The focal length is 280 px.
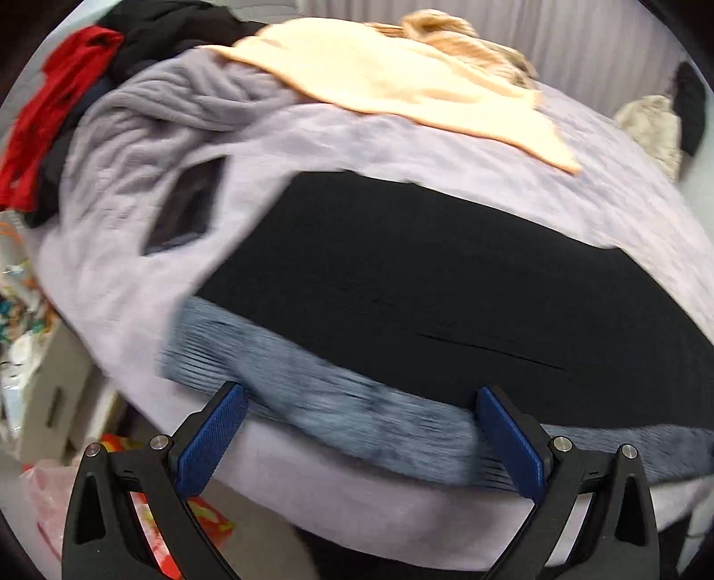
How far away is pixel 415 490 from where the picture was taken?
109 millimetres

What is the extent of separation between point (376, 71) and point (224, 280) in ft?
1.39

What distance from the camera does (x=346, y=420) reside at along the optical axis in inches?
4.21

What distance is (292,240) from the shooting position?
0.541 feet

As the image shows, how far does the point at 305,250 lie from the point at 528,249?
0.15m

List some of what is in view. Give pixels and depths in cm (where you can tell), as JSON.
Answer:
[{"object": "crumpled grey blanket", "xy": [147, 121]}, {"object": "bed", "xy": [366, 143], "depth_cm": 27.1}, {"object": "red cloth", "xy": [49, 112]}]

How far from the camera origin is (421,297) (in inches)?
5.63

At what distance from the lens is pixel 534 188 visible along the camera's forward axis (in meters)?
0.26

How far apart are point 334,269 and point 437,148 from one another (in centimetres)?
23.6

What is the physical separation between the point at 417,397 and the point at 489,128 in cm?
41.0

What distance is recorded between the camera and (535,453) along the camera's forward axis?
0.197 ft

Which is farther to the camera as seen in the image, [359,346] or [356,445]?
[359,346]

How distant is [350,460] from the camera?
0.11 meters

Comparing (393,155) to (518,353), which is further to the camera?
(393,155)

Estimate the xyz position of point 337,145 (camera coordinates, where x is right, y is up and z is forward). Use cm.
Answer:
(-2.3, 16.9, 25.8)

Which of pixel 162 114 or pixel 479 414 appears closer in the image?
pixel 479 414

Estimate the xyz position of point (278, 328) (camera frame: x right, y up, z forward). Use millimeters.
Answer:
(-39, -11, 128)

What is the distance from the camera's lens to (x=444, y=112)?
1.115 ft
